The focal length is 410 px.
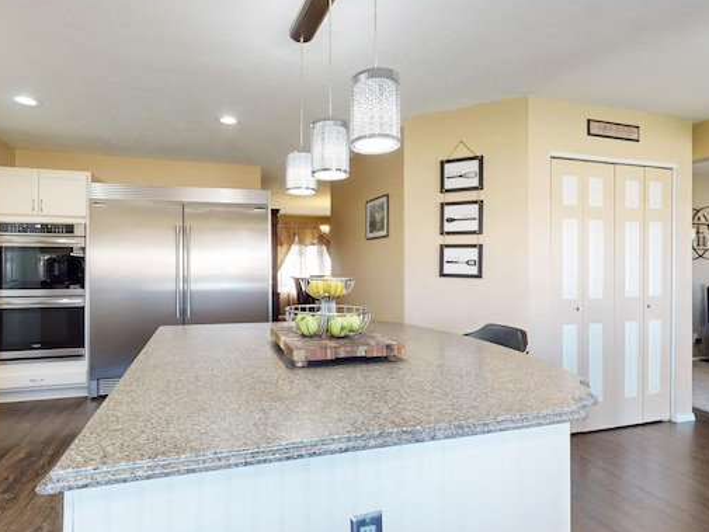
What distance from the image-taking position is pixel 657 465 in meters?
2.64

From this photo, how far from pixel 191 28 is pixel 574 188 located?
8.83 ft

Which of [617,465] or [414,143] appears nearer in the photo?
[617,465]

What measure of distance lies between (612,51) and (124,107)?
3071 millimetres

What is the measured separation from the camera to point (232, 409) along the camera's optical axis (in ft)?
3.07

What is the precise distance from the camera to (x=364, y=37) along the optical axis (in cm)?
205

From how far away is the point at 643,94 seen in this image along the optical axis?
2949 millimetres

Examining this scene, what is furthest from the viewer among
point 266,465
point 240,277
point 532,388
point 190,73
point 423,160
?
point 240,277

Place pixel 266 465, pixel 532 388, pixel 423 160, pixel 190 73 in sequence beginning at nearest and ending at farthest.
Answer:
pixel 266 465 < pixel 532 388 < pixel 190 73 < pixel 423 160

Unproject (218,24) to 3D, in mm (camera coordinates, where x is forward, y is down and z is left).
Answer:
(1891, -1149, 652)

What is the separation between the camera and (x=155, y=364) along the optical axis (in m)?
1.34

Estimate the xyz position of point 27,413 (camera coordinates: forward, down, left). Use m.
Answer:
(3.07, 1.18, 2.61)

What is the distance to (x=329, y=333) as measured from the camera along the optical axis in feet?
5.07

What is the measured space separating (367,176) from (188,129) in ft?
5.32

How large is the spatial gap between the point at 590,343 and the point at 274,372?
2.74 meters

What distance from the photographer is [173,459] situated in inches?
27.6

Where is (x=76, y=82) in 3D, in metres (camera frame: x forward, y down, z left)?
(2.39, -1.14, 1.73)

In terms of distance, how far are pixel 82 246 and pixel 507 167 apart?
3.54 metres

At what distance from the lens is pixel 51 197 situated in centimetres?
335

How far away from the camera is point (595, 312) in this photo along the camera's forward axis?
10.4 feet

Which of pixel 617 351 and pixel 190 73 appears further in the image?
pixel 617 351

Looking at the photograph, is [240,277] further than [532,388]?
Yes

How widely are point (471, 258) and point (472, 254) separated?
3 cm
